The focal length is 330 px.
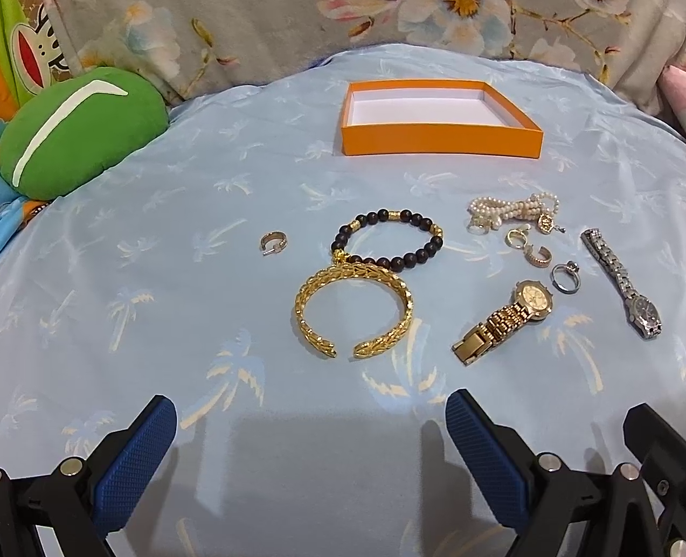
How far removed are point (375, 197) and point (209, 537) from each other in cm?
23.8

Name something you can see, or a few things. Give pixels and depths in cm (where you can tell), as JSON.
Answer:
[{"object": "orange box", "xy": [439, 138], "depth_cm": 28.9}, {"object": "palm-print sheet", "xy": [92, 325], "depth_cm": 17.9}, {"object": "black bead bracelet", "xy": [388, 238]}]

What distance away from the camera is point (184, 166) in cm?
35.9

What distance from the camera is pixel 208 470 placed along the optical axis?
0.371 feet

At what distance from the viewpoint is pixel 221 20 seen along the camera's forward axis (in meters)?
0.438

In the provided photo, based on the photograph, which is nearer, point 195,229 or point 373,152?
point 195,229

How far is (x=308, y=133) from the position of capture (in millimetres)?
371

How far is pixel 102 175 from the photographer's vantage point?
426 mm

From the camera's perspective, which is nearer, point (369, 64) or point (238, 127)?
point (238, 127)

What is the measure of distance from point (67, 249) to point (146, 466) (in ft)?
1.034

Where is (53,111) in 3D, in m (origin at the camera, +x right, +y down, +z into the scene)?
(-0.513, -0.322, 0.372)

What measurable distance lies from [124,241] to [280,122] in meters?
0.261

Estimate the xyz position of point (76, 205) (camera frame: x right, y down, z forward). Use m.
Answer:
(-0.374, -0.112, 0.353)

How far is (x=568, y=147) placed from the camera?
0.312m

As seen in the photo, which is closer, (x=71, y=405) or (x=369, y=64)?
(x=71, y=405)

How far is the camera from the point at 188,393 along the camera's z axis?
0.141 meters

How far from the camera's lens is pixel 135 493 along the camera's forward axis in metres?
0.065

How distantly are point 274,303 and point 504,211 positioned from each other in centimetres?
16.4
